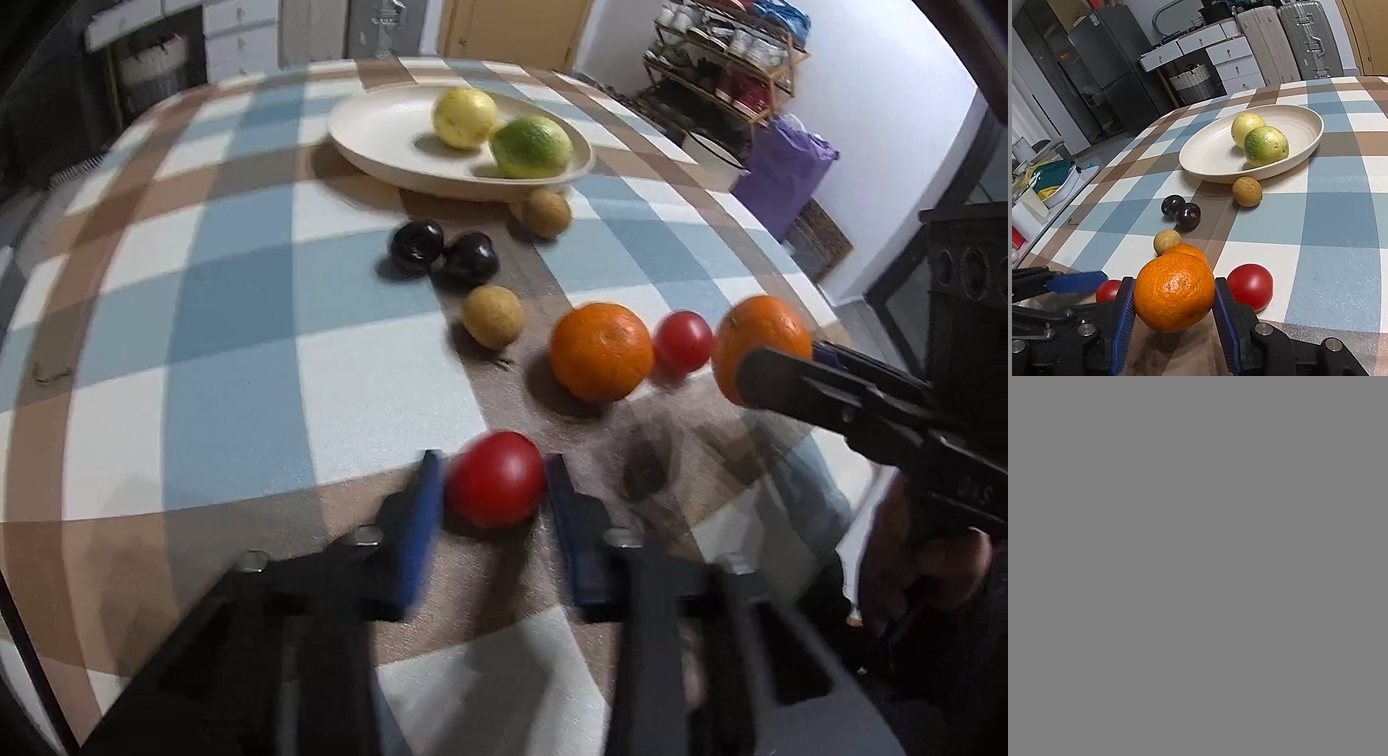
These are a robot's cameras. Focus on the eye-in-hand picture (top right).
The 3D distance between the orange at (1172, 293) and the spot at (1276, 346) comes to 1.9 inches.
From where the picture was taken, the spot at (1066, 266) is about 10.7 inches away.
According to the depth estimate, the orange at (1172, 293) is 3.7 inches from the camera.
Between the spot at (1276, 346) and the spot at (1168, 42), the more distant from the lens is the spot at (1168, 42).
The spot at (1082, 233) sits 12.7 inches from the camera.
